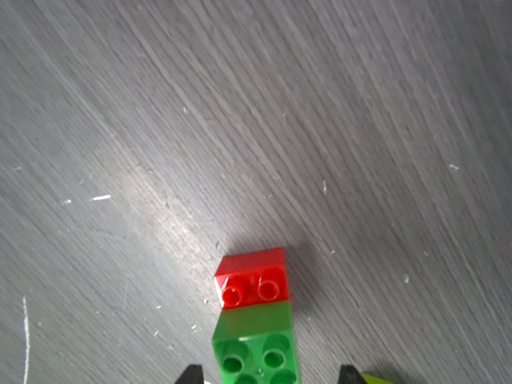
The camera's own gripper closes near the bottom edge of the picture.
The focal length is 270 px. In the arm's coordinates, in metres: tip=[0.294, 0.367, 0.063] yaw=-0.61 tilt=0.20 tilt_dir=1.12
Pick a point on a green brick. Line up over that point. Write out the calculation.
Green brick: pixel (258, 365)
Going straight down, the gripper lands at: (281, 361)
Offset right in the image ≈ -0.009 m
Offset up in the image ≈ -0.003 m
Image right, in the arm's axes = (cos(yaw), sin(yaw)) = (cos(-0.61), sin(-0.61)) = (0.820, -0.573)
Image up, in the arm's axes = (-sin(yaw), cos(yaw)) = (0.573, 0.820)
Move = offset right × image right + offset up × image up = -0.009 × (0.820, -0.573) + (-0.003) × (0.573, 0.820) = (-0.009, 0.003) m
Goal = tip + move = (0.294, 0.367) + (-0.009, 0.003) = (0.285, 0.370) m
Length of the move = √((-0.009)² + 0.003²) = 0.009 m
Already lined up (within 0.02 m)? 0.009 < 0.02, so yes
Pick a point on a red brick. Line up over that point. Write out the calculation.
Red brick: pixel (252, 279)
Going straight down, the gripper lands at: (281, 361)
Offset right in the image ≈ -0.013 m
Offset up in the image ≈ 0.022 m
Image right, in the arm's axes = (cos(yaw), sin(yaw)) = (cos(-0.61), sin(-0.61)) = (0.820, -0.573)
Image up, in the arm's axes = (-sin(yaw), cos(yaw)) = (0.573, 0.820)
Move = offset right × image right + offset up × image up = -0.013 × (0.820, -0.573) + 0.022 × (0.573, 0.820) = (0.002, 0.025) m
Goal = tip + move = (0.294, 0.367) + (0.002, 0.025) = (0.296, 0.392) m
Length of the move = √(0.002² + 0.025²) = 0.025 m
Already lined up (within 0.02 m)? 0.025 ≥ 0.02, so no
